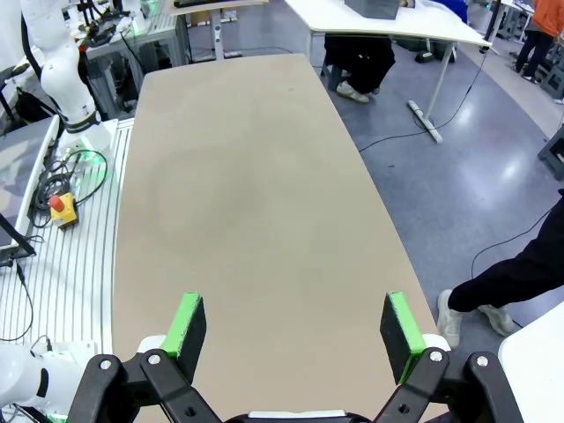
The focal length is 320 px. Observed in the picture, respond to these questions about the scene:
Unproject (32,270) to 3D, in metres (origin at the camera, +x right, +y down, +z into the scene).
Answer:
(-0.736, 0.153, 0.720)

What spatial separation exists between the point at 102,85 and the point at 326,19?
1570 millimetres

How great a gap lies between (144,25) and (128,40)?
0.15 m

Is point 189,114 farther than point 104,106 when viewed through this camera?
No

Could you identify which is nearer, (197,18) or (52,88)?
(52,88)

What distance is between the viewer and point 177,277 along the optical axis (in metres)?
0.59

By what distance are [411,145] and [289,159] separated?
1.67 m

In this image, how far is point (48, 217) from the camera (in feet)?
2.70

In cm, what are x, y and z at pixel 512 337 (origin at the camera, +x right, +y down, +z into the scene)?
(48.9, 25.4, 52.6)

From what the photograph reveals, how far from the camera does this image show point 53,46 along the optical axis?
1.899ft

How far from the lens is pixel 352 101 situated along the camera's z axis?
2421mm

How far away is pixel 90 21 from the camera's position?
1.73 meters

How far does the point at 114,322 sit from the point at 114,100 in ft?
6.67

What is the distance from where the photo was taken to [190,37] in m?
3.10

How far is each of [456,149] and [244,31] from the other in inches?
102.60

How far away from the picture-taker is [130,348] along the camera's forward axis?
0.50 m

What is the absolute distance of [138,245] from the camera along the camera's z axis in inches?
24.62

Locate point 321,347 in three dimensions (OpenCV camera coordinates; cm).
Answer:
(6.5, 22.3, 52.1)

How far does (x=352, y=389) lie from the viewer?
0.48 metres

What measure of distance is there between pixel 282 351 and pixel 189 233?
305mm

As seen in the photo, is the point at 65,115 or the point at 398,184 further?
the point at 398,184

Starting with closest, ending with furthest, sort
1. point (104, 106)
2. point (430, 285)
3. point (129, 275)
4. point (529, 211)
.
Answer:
point (129, 275) < point (430, 285) < point (529, 211) < point (104, 106)

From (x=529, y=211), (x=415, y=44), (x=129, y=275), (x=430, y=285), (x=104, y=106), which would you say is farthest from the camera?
(x=415, y=44)
